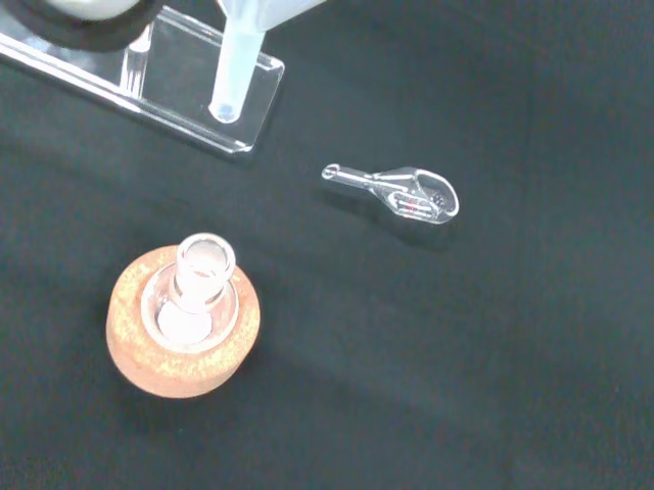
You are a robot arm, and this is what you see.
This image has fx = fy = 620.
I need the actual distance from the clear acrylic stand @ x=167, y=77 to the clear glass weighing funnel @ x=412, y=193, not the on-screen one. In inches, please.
7.7 in
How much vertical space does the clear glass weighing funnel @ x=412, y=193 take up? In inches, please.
0.8 in
